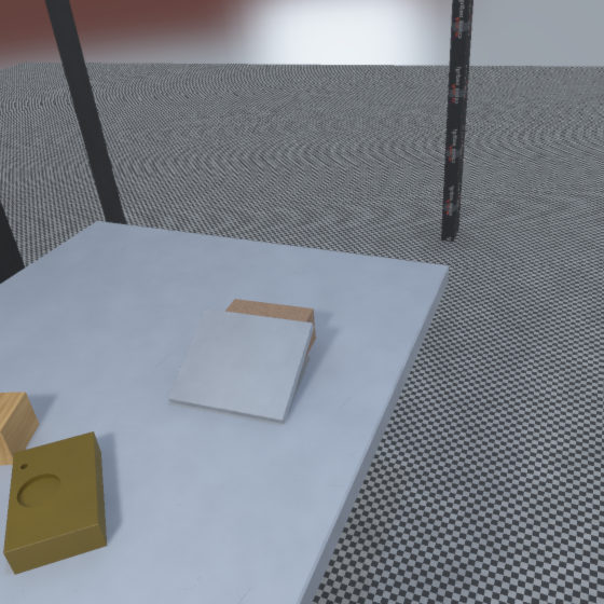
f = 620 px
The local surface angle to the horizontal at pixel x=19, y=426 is 90°.
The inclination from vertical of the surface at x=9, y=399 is 90°.
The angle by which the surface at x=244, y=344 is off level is 24°.
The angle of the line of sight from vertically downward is 58°.
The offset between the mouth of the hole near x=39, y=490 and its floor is 0.005 m.
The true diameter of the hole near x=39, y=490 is 0.034 m.
